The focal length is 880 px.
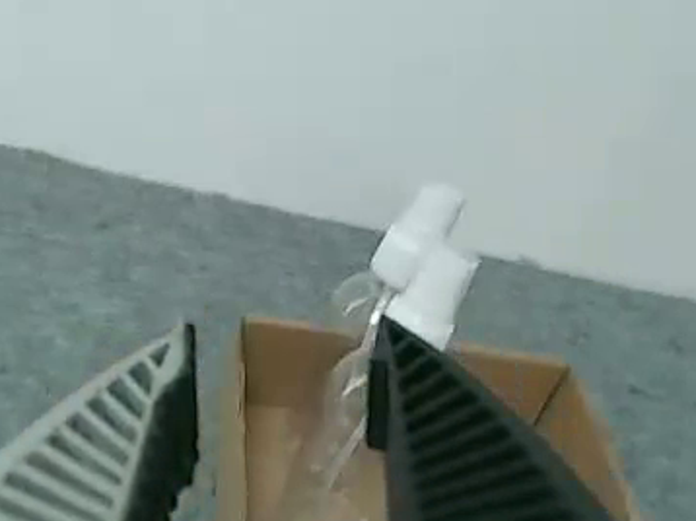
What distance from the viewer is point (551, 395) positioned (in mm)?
474

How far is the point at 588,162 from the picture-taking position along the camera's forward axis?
59.2 cm

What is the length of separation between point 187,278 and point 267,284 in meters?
0.049

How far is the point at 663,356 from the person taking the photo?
60.4 centimetres

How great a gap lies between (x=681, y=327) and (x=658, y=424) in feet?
0.349

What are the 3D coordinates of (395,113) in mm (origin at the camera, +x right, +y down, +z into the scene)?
(31, -97, 574)

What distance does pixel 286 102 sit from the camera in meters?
0.570

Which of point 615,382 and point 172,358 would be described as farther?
point 615,382

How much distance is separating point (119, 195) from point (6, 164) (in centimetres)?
7.2

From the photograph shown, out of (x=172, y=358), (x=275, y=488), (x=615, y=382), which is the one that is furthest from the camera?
(x=615, y=382)

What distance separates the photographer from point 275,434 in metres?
0.438

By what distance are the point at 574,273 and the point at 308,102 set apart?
0.236 metres

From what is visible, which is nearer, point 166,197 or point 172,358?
point 172,358

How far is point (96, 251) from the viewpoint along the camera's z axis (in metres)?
0.502

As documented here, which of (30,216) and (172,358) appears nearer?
(172,358)

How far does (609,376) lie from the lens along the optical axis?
22.64 inches

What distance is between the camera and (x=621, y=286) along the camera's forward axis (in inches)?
25.84

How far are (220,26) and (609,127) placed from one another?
258 millimetres

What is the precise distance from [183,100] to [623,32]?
27.8 cm

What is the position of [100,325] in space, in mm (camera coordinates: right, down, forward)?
(-131, 35, 460)

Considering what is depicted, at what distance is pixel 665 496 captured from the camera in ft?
1.676

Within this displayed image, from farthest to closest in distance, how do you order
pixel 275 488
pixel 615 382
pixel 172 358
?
1. pixel 615 382
2. pixel 275 488
3. pixel 172 358

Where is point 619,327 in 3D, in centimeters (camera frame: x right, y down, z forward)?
(18.4, 4.5, 61.4)
